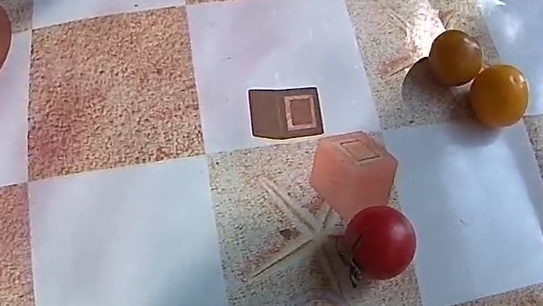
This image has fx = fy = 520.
is the red tomato at pixel (378,239) thinner than 4 cm across Answer: Yes.
